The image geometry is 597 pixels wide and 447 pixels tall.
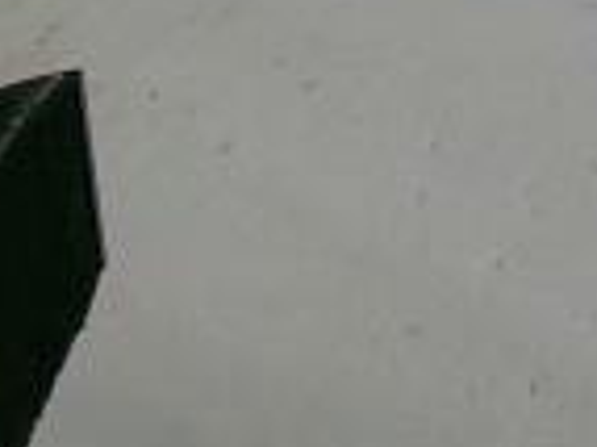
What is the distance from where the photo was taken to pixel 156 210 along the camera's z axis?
0.23 metres

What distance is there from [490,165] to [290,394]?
8.4cm

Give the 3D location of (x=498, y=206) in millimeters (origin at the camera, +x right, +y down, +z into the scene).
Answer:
(51, -4, 227)

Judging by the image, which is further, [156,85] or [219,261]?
[156,85]

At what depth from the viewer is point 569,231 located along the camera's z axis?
0.725 ft

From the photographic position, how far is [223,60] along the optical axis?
271mm

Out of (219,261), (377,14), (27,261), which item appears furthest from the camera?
(377,14)

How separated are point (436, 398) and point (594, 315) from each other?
0.04 metres

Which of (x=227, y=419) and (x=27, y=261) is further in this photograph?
(x=227, y=419)

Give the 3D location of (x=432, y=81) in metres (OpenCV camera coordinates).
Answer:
(0.039, -0.041, 0.260)

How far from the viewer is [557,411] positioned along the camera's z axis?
0.625 feet

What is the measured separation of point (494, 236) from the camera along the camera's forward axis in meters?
0.22

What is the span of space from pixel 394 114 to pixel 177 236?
0.07 meters

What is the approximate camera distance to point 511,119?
248 millimetres

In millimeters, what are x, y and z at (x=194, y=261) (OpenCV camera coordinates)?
(-25, 9, 222)

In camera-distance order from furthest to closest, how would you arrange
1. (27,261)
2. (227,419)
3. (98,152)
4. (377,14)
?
1. (377,14)
2. (98,152)
3. (227,419)
4. (27,261)

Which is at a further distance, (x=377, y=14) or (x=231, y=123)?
(x=377, y=14)

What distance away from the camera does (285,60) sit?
269 mm

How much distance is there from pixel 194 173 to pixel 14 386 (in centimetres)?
15.4

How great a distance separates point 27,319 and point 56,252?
1.1 centimetres

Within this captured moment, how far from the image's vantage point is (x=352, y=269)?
0.22 meters

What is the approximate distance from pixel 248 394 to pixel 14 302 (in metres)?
0.11

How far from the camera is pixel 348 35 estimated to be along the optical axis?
27.5 cm
